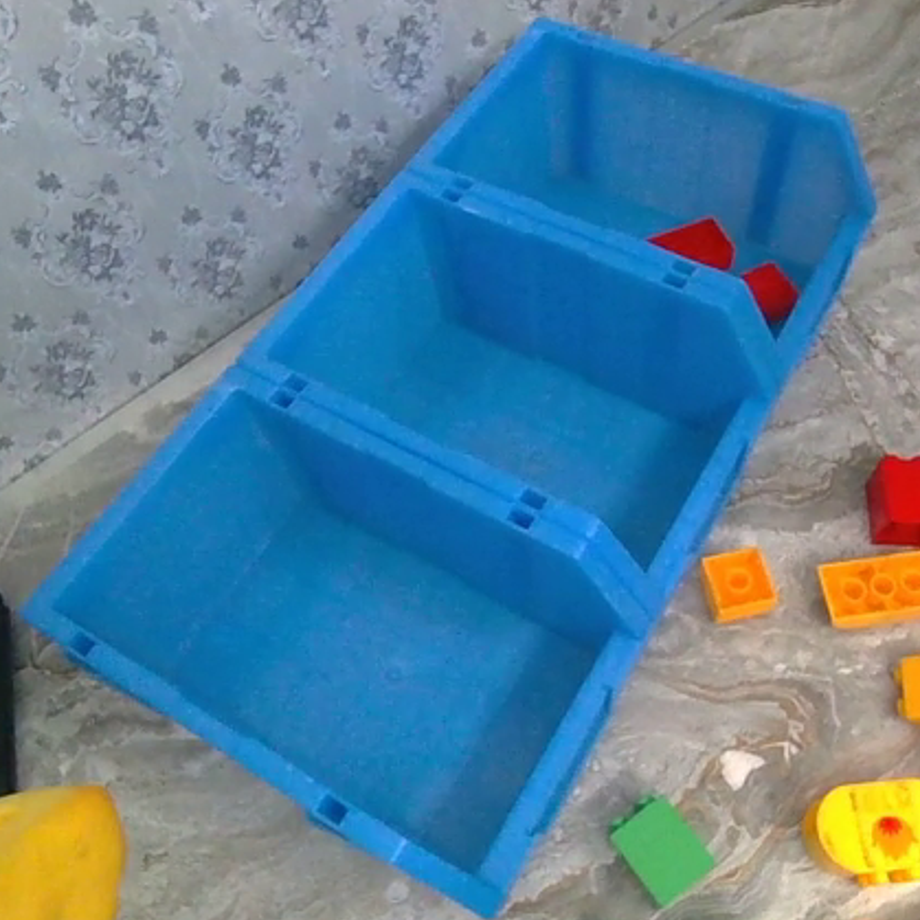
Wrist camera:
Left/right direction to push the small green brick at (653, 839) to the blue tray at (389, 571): left.
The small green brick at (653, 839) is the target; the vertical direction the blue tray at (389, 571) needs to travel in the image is down.
